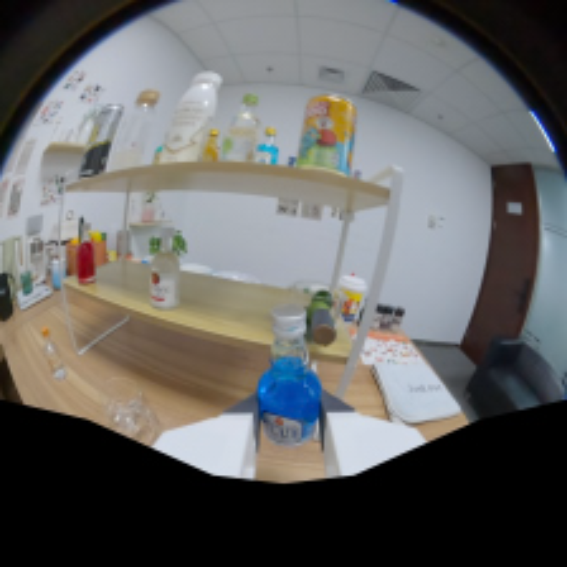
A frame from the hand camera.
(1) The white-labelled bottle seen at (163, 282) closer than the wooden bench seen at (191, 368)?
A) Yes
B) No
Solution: A
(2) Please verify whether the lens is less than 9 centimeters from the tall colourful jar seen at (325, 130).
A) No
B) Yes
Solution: A
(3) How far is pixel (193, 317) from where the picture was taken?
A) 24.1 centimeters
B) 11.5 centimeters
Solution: A
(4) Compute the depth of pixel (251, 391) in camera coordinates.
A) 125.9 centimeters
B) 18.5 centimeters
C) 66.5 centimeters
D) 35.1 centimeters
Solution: D
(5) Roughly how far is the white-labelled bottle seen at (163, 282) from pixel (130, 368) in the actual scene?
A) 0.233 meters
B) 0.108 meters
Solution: A
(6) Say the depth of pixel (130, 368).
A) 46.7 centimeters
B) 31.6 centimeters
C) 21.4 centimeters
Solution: B
